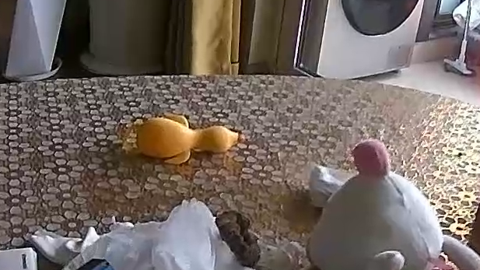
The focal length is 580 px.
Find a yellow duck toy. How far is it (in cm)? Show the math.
Pixel: (166, 138)
Endpoints: (136, 130), (224, 152)
Span in pixels = √((224 - 136)² + (152 - 130)²) = 91 px
Real span ≈ 9.2 cm
Depth = focal length × real span / span in pixels = 580 × 9.2 / 91 = 58.6 cm
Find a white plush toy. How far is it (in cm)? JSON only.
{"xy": [379, 230], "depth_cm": 39.7}
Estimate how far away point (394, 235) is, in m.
0.396
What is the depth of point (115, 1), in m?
1.821
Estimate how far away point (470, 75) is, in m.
2.629
